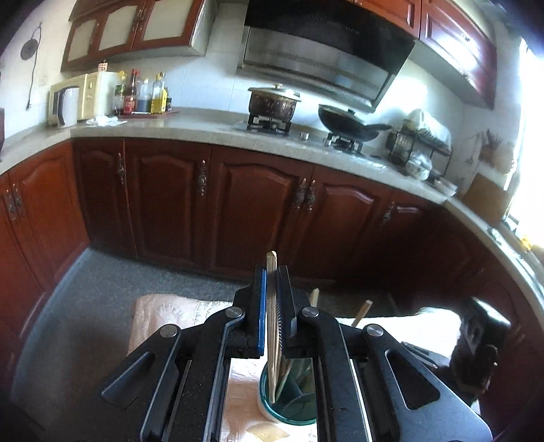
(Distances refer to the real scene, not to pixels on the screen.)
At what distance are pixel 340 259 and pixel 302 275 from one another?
22.1 cm

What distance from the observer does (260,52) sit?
2.844 ft

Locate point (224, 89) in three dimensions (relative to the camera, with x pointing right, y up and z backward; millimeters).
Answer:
(-267, 798, -1052)

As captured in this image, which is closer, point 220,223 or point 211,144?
point 211,144

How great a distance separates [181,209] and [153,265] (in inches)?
18.68

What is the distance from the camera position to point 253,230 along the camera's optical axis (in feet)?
3.036

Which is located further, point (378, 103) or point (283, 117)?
point (378, 103)

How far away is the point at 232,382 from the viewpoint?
0.281 metres

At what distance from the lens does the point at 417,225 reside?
0.931 metres

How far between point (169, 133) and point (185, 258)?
24.53 inches

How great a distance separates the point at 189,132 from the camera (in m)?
0.672

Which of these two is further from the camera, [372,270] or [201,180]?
[372,270]

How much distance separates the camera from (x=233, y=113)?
3.696 feet

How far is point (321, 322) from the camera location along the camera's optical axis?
75 millimetres

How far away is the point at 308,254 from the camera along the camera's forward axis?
1.007 meters

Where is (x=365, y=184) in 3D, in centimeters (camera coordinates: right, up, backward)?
(40.8, 16.1, -81.2)

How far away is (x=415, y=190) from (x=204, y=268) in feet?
3.693
